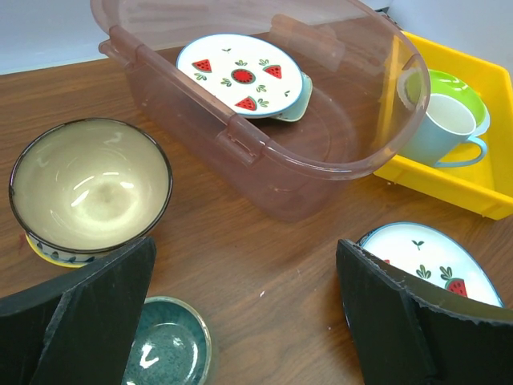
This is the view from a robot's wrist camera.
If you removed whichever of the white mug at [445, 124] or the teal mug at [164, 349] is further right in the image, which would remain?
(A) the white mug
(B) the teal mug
B
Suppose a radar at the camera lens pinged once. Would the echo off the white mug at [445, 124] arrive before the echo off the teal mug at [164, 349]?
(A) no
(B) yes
A
